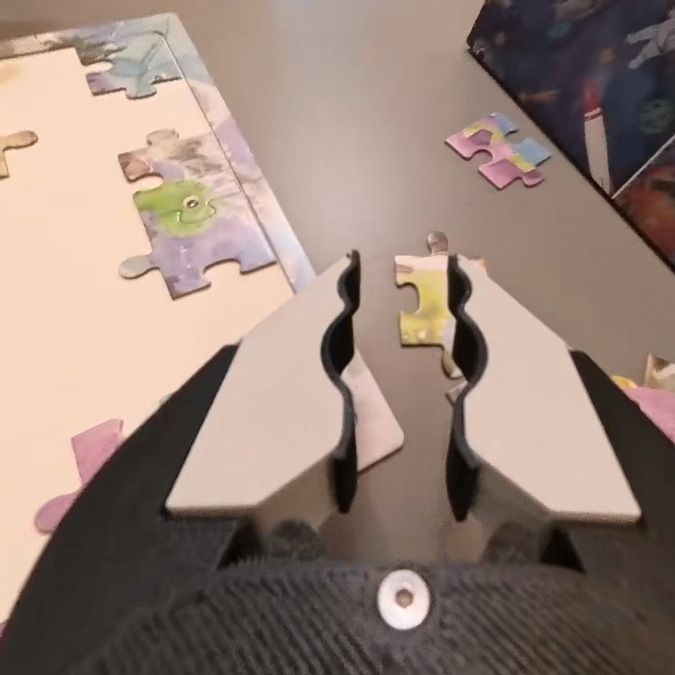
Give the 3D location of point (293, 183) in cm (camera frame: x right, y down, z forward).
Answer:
(-2.1, -8.1, 22.7)

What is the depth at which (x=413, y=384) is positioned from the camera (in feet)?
0.607

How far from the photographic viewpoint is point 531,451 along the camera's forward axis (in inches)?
2.72

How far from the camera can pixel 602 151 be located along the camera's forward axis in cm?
21.4

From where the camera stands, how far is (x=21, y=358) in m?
0.194

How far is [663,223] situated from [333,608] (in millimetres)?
241

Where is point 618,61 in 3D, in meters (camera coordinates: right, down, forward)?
(0.145, -0.143, 0.192)

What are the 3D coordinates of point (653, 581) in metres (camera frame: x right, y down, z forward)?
(0.040, 0.031, 0.053)

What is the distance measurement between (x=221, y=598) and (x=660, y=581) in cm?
5.3

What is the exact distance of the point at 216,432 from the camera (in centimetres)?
8.0

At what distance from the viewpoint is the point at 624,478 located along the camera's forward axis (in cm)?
6.3

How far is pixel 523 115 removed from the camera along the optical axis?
9.73 inches

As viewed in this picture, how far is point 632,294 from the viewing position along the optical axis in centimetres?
19.8

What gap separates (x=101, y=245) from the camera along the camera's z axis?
0.214 metres

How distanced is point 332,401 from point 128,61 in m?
0.277
